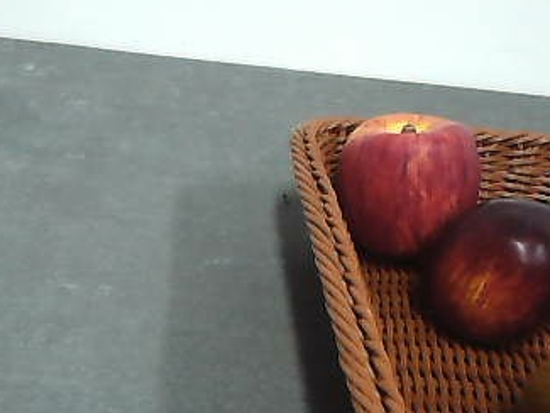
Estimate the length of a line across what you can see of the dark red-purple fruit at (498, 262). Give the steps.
Actual span ≈ 5.6 cm
Endpoints: (469, 210), (534, 325)
Span in the image = √((534 − 469)² + (325 − 210)²) = 132 px
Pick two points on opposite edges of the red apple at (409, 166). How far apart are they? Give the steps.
Actual span ≈ 7.4 cm
Endpoints: (409, 114), (409, 256)
Span in the image = 256 − 114 = 142 px
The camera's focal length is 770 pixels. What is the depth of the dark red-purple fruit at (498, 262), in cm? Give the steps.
Distance from the camera = focal length × actual span / span in the image = 770 × 5.6 / 132 = 32.7 cm
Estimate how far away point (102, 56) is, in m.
0.701
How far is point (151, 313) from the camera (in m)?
0.365
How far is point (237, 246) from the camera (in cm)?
42.8
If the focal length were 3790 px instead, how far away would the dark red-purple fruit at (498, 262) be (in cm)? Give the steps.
Distance from the camera = focal length × actual span / span in the image = 3790 × 5.6 / 132 = 160.8 cm
